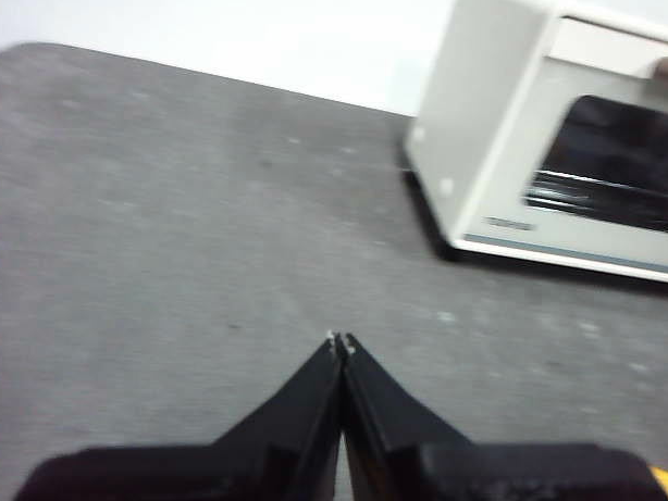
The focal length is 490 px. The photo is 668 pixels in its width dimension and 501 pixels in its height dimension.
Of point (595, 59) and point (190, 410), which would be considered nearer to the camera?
point (190, 410)

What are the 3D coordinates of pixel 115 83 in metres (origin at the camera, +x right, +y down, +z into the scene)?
(-0.258, -0.199, 0.592)

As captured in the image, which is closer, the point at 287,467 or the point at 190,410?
the point at 287,467

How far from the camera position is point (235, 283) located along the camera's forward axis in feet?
1.098

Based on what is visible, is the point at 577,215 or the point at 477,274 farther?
the point at 477,274

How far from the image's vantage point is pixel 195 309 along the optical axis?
0.305 m

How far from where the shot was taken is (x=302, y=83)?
71.6 centimetres

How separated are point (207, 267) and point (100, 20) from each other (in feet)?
1.610

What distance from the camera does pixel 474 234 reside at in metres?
0.385

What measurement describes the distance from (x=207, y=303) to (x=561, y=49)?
0.272 m

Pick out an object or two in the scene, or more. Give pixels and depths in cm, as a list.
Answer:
- oven (561,152): 34.9 cm

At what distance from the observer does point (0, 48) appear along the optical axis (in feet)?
2.159

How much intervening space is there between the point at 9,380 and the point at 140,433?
0.069 m

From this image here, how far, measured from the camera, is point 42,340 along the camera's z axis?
0.262m

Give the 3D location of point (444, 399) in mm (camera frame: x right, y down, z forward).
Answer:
(65, 87, 288)

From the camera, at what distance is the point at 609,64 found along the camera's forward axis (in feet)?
1.028

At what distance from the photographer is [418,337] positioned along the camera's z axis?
0.330m

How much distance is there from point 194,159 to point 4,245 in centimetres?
19.5
